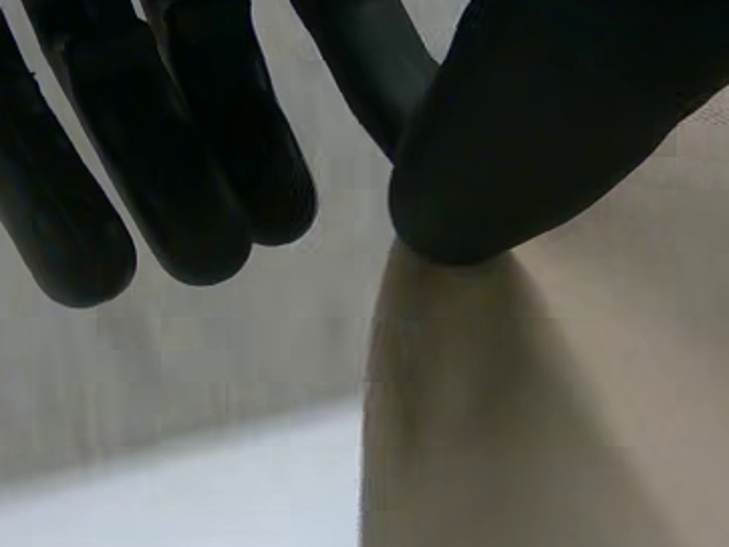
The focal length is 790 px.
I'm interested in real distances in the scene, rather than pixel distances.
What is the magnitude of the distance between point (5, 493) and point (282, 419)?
0.224 metres

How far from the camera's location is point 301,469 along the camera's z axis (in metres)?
0.550

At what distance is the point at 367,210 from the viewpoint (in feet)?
2.242

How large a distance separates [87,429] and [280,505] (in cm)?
17.0

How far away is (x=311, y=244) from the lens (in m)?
0.657

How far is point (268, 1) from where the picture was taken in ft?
2.017

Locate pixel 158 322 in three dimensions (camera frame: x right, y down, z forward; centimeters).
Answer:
(-15.7, 3.8, 58.8)

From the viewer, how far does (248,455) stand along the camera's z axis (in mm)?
582

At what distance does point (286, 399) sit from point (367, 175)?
20.1cm

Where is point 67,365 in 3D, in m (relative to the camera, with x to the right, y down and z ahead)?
(-0.214, 0.066, 0.553)

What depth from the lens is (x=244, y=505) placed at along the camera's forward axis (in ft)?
1.633

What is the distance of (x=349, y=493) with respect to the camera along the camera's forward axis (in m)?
0.504

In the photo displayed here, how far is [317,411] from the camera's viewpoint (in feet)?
2.189

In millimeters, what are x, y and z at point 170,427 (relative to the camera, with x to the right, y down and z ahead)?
(-151, 120, 601)

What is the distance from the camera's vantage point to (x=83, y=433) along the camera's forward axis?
0.564 m
